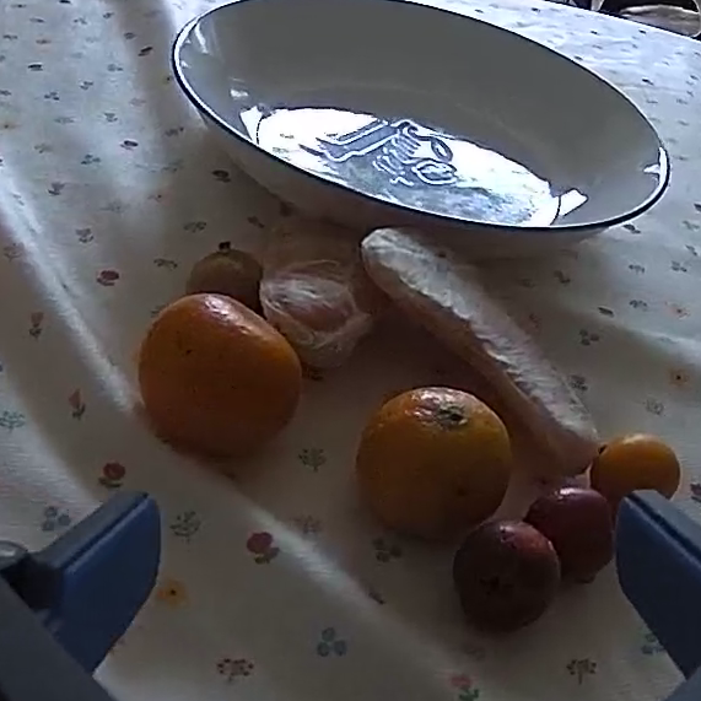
Q1. the dark red fruit at (508, 564), width
A1. 2.5 cm.

Q2. Say the depth of the white bowl.
A2. 41.1 cm.

